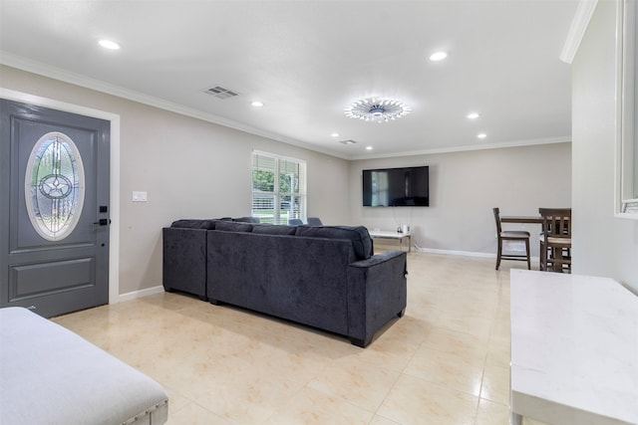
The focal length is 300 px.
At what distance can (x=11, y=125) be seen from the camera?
8.85ft

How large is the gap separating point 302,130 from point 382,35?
309 centimetres

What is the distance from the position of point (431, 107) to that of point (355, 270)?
2.82 m

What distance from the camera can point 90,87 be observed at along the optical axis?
322cm

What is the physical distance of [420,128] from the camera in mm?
5160

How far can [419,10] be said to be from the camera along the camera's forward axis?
2047 mm

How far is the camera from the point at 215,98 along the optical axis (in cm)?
374

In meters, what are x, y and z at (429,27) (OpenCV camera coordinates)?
(0.82, -1.38, 2.24)

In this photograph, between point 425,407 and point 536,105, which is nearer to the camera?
point 425,407

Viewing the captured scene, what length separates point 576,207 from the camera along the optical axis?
227cm

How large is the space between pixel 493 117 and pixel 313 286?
152 inches

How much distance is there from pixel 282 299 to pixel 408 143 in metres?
4.74

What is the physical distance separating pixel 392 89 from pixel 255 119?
219 centimetres

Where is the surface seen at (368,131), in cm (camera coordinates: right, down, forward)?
(89, -145, 540)

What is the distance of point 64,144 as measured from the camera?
119 inches

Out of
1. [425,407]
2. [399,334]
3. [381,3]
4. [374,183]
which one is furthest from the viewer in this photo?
[374,183]

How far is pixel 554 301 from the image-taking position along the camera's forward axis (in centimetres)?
99

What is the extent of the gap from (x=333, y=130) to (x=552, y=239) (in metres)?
3.58

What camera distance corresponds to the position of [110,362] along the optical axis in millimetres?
1074

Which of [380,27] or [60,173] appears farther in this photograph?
[60,173]

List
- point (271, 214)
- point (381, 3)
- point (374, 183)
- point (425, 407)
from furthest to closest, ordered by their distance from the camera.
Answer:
point (374, 183) → point (271, 214) → point (381, 3) → point (425, 407)

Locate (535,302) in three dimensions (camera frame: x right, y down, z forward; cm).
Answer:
(70, 29, 97)

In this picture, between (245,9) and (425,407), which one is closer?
(425,407)
